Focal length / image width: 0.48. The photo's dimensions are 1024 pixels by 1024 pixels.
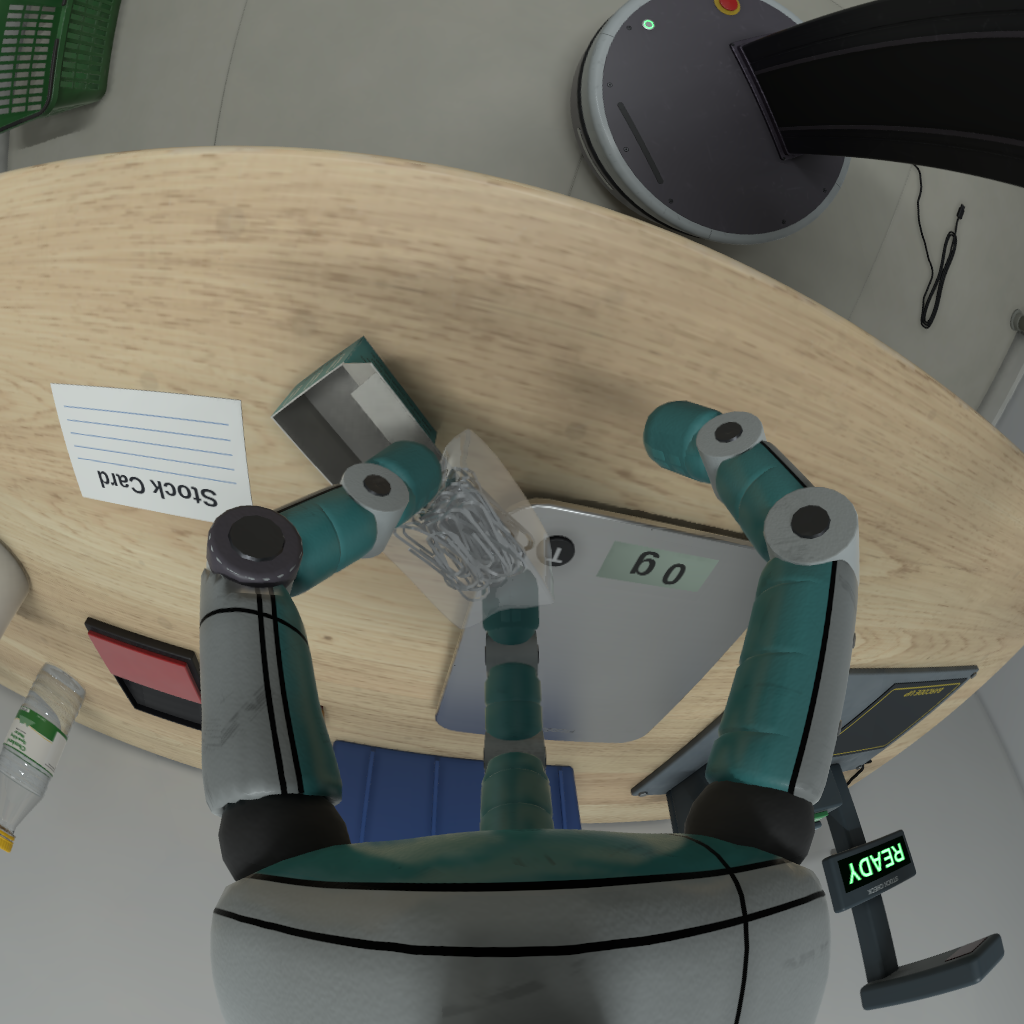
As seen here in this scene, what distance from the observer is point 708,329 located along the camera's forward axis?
17.7 centimetres

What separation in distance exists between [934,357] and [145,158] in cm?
174.9

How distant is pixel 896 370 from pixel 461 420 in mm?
215

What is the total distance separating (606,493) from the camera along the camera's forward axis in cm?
22.7

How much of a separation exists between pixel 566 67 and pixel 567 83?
3.7 cm

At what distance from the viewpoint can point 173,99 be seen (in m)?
0.623

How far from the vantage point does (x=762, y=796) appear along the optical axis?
42 mm

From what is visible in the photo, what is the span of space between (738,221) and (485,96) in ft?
1.810

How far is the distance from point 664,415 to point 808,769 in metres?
0.074

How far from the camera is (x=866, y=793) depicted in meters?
0.682

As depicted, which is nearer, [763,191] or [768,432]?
[768,432]

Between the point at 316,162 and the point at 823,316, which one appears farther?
the point at 823,316

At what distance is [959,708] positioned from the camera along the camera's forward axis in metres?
0.928

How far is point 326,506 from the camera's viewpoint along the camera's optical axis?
0.079m

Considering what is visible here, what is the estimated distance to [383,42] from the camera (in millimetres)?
631

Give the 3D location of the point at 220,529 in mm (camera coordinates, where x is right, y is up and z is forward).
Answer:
(-43, -3, 63)

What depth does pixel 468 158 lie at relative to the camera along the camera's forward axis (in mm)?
812

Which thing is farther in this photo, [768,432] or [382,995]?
[768,432]

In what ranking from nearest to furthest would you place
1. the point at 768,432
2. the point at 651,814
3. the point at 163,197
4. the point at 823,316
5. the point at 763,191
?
1. the point at 163,197
2. the point at 823,316
3. the point at 768,432
4. the point at 651,814
5. the point at 763,191

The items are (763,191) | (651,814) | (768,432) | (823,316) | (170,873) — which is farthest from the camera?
(763,191)

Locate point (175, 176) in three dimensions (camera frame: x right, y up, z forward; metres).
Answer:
(-0.130, 0.130, 0.126)

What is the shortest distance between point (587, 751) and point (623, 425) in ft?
1.080

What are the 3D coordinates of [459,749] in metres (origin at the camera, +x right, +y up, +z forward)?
(-0.047, -0.211, 0.398)
